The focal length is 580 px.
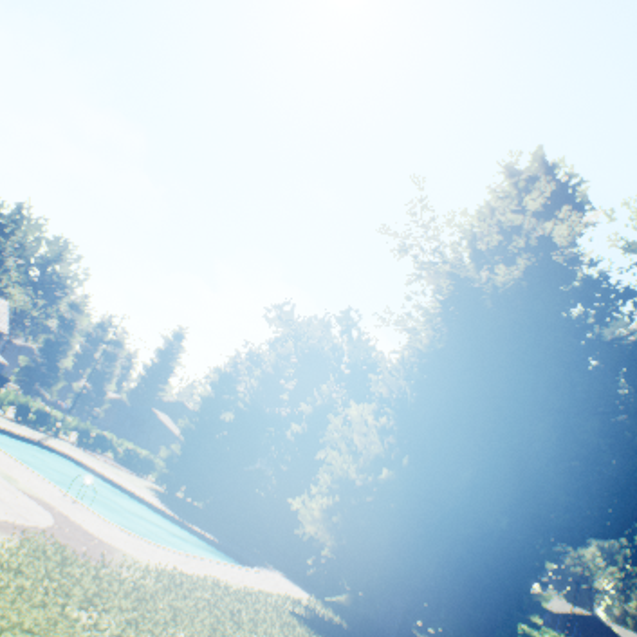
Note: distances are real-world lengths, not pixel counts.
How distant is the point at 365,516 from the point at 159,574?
30.4 ft

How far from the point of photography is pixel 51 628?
10.6 m

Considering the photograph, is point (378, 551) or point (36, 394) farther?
point (36, 394)

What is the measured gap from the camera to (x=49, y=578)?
1319cm

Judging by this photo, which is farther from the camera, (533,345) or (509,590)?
(509,590)

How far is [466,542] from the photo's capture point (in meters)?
23.4

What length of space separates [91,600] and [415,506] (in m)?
13.9

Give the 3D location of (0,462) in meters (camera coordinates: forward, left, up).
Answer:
(24.60, 13.52, -6.09)

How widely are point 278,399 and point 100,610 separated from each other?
3229 cm

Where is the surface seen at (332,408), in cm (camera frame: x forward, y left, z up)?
(4260, -101, -648)

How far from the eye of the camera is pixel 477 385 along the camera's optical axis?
24.8 metres

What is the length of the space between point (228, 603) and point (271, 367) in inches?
1096

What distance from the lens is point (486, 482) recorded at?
80.7ft

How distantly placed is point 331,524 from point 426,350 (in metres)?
9.00

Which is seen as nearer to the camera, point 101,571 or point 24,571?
point 24,571

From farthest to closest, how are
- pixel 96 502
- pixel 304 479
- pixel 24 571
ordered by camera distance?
pixel 304 479 > pixel 96 502 > pixel 24 571

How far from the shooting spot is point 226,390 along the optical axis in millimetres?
47841

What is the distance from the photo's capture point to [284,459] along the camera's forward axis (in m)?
40.6

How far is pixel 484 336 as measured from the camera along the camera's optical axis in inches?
989

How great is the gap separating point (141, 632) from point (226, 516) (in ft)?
102

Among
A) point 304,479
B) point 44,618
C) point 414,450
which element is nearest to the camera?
point 44,618

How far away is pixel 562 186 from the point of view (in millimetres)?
28040

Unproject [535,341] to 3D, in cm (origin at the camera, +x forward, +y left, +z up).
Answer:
(2333, -859, -88)
